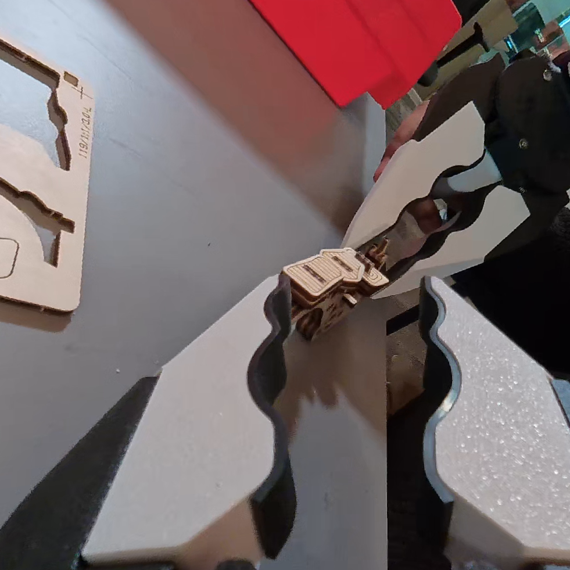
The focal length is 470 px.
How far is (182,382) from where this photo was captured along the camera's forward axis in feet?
0.310

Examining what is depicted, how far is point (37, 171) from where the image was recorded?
150mm

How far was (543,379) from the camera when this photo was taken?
0.084 metres

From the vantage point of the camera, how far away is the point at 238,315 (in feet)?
0.377

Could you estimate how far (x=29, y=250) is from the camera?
135 millimetres

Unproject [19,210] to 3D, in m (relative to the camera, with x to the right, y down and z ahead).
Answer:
(-0.069, -0.019, 0.143)

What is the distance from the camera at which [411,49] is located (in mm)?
318

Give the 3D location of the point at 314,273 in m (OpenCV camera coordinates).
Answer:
(0.012, -0.003, 0.162)

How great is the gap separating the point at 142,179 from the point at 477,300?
284 millimetres

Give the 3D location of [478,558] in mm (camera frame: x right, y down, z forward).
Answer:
(29, 41, 62)

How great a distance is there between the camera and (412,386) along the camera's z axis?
0.851ft

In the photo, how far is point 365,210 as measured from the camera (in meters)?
0.212

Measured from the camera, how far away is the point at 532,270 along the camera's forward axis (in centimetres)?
34.2
